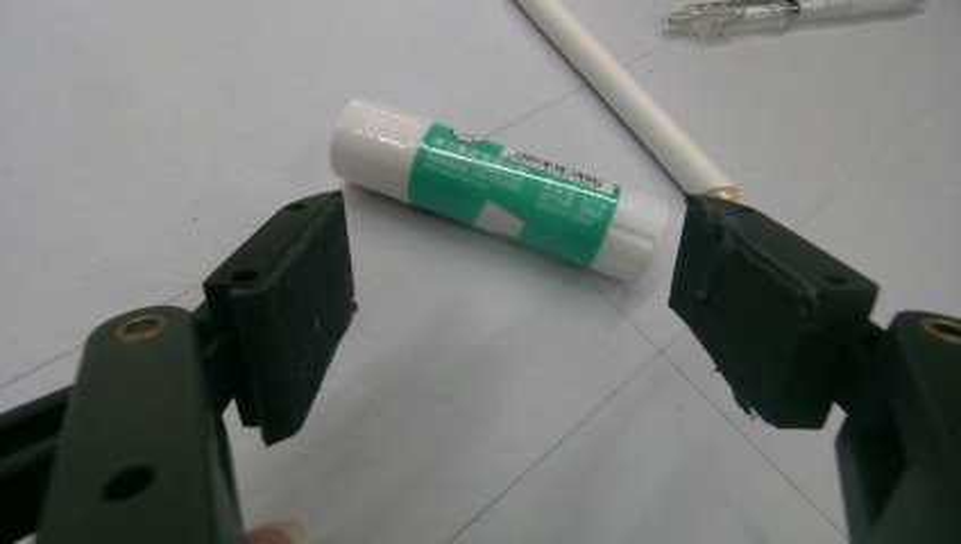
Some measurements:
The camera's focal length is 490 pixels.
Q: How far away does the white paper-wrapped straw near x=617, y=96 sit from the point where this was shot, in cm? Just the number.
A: 18.1
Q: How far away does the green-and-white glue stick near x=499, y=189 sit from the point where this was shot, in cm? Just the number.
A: 13.5
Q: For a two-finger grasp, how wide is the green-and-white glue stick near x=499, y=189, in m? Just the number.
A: 0.024
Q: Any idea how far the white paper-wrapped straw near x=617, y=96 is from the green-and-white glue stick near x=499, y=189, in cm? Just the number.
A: 7.7
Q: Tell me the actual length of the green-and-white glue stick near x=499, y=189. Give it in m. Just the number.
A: 0.095
